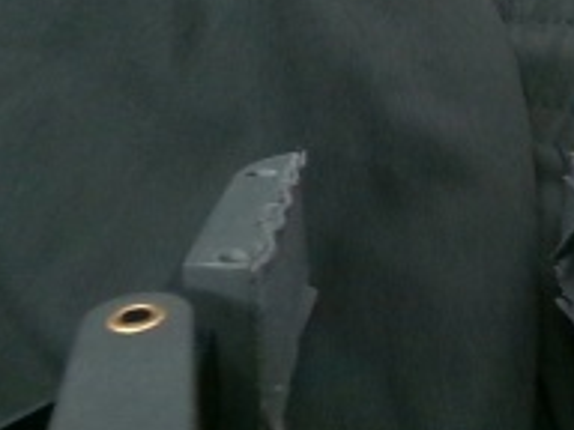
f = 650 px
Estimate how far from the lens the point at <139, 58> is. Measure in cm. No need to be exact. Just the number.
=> 19
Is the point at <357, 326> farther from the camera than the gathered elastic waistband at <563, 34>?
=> nope
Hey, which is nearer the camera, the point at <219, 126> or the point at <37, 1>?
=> point at <219, 126>
